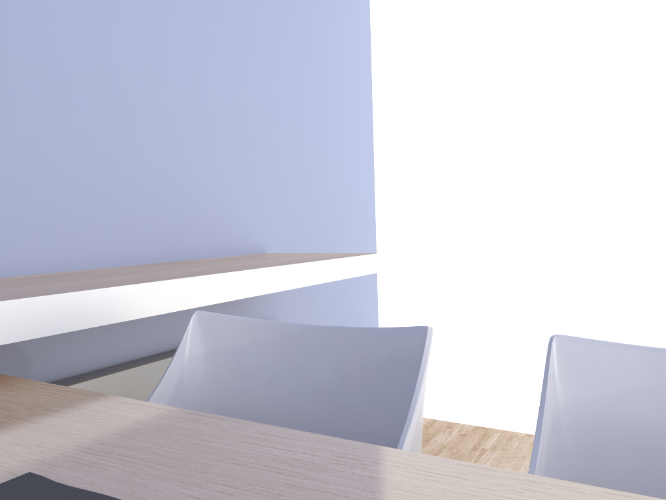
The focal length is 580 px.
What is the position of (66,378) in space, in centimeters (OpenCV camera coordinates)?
(-65, 31, 140)

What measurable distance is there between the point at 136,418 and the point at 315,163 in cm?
180

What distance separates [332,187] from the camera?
2.49 m

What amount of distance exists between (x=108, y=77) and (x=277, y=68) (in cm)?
77

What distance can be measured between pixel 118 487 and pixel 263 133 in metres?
1.71

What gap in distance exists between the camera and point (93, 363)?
147cm

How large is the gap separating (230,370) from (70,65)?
3.01 ft

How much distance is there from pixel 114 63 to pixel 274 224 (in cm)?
81

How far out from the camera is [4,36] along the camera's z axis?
1.28 m

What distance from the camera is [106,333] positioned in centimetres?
150

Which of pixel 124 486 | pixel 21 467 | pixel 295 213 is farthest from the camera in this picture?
pixel 295 213

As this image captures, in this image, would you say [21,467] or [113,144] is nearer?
[21,467]

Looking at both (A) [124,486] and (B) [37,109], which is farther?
(B) [37,109]

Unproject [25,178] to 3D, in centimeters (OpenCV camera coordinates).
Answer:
(-70, -16, 132)

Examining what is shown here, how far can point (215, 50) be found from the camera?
1.86m

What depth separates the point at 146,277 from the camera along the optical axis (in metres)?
1.16

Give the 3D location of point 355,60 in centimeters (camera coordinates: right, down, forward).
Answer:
(10, -88, 267)

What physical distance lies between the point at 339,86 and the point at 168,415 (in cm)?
210

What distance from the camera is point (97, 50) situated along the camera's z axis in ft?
4.86

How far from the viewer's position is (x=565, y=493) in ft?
1.48

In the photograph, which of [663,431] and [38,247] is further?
[38,247]

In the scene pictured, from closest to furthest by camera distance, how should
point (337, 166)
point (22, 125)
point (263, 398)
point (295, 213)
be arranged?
point (263, 398)
point (22, 125)
point (295, 213)
point (337, 166)

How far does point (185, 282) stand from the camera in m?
1.11
